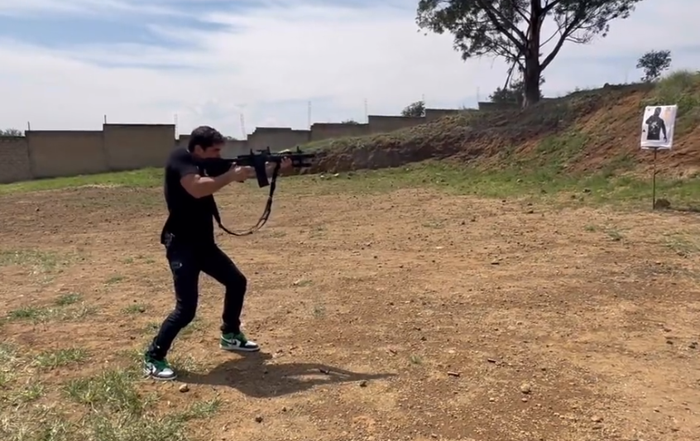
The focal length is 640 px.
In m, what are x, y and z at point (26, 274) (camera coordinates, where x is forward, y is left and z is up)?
(7.58, 3.84, -0.64)

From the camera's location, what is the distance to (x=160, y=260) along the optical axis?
819 centimetres

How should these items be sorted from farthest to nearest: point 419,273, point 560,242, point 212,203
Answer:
point 560,242 > point 419,273 > point 212,203

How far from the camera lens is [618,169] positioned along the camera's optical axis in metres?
13.6

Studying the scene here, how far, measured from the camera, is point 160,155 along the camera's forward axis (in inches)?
1235

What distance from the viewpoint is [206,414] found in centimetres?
360

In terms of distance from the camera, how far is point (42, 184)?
971 inches

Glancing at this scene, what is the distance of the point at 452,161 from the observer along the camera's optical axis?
18656mm

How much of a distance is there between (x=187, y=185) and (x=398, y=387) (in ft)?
5.89

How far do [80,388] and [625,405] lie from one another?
323cm

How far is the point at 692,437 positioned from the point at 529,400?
2.74ft

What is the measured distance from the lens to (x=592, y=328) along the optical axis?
192 inches

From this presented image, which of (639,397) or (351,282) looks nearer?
(639,397)

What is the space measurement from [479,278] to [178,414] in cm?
376

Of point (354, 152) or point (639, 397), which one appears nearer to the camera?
point (639, 397)

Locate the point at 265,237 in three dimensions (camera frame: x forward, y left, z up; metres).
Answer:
(9.77, 1.30, -0.25)

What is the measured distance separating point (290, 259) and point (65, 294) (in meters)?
2.60

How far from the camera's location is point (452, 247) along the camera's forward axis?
8.20 metres

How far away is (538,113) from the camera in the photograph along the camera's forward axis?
18734 mm

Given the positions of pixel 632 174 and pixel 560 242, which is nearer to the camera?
pixel 560 242

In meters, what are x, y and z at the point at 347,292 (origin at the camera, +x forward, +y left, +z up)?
(6.13, 0.02, -0.69)

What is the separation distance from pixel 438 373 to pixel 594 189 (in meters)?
9.68

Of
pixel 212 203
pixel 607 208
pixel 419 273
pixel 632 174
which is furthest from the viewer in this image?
pixel 632 174
